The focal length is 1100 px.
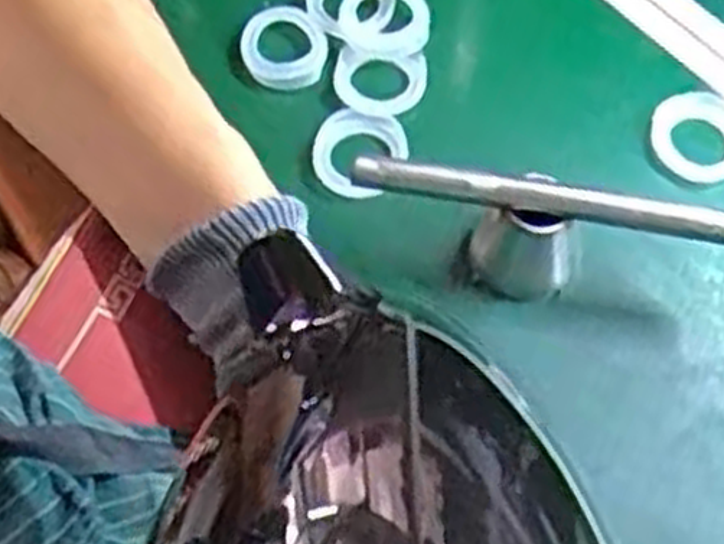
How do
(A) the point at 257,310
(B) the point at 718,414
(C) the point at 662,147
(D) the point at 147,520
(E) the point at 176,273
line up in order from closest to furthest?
(A) the point at 257,310 < (E) the point at 176,273 < (D) the point at 147,520 < (B) the point at 718,414 < (C) the point at 662,147

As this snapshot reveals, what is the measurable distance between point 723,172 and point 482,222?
164 millimetres

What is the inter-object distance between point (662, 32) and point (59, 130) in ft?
1.515

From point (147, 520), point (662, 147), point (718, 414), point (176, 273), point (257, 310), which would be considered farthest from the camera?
point (662, 147)

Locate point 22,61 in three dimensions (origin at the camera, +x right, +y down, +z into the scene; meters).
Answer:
(-0.119, -0.074, 0.379)

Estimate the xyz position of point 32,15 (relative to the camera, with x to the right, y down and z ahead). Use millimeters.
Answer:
(-114, -89, 374)

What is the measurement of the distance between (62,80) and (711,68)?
45.9cm

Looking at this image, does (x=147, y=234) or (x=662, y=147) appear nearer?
(x=147, y=234)

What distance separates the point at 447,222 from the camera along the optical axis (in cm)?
60.4

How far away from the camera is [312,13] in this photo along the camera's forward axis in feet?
2.307

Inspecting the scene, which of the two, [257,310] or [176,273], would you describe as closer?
[257,310]

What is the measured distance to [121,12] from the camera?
1.250 feet

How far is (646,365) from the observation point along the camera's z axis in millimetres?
596

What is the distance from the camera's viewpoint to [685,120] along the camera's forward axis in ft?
2.171

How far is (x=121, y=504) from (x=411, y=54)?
1.156ft

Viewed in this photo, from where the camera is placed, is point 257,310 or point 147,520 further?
point 147,520

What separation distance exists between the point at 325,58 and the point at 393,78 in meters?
0.046

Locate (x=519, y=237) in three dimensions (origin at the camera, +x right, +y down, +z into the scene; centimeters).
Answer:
(8.4, -1.9, 58.8)

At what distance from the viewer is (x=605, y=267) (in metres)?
0.623

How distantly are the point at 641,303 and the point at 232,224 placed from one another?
0.334 m

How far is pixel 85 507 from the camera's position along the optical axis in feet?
1.454

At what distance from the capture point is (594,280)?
618 millimetres

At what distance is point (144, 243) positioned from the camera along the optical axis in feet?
1.201
